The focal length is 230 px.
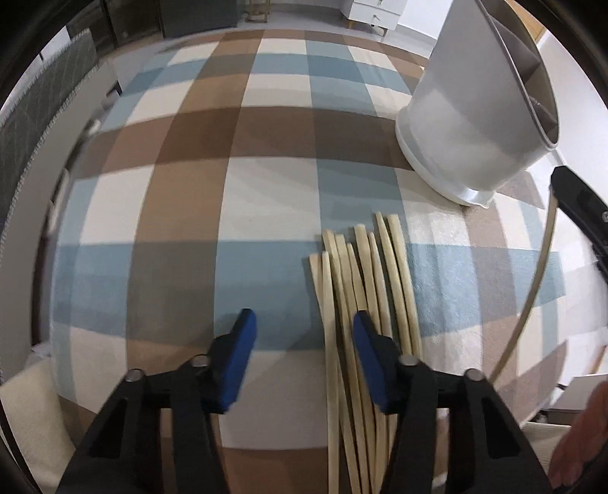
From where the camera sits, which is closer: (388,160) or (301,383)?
(301,383)

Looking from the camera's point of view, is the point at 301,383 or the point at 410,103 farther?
the point at 410,103

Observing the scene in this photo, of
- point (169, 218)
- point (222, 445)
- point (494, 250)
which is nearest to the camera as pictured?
point (222, 445)

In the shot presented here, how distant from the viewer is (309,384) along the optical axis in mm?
115

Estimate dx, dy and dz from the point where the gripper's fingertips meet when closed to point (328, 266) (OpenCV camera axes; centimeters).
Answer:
(1.4, -3.1, 0.0)

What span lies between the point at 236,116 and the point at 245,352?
17.3 cm

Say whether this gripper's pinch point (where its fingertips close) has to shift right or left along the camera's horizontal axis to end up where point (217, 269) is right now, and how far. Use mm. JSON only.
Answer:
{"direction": "left", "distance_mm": 48}

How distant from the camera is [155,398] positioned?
6.0 cm

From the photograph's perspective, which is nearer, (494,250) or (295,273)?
(295,273)

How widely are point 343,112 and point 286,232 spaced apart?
0.127 m

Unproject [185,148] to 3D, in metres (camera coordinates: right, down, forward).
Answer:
(-0.089, -0.084, 0.147)

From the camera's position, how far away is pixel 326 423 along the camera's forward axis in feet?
0.358

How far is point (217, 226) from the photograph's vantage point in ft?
0.438

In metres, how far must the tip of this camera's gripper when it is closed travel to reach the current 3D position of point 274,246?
0.045

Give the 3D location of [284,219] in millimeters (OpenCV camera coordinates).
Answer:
(-11, -24, 139)

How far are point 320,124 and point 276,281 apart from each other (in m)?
0.130

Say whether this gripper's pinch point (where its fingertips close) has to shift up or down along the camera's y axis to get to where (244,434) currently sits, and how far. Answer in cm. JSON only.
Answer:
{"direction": "down", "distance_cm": 6.4}

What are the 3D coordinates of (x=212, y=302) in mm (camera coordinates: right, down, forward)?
(-50, 24, 121)

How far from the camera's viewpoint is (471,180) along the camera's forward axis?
126 mm

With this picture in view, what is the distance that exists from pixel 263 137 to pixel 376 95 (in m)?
0.135

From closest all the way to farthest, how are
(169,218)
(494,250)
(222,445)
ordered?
1. (222,445)
2. (169,218)
3. (494,250)

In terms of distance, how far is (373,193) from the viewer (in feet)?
0.499

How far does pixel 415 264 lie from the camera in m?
0.141

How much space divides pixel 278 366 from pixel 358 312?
5.1 centimetres

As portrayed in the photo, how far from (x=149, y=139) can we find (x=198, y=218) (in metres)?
0.101

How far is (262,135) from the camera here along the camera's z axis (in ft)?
0.513

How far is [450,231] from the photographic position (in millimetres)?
152
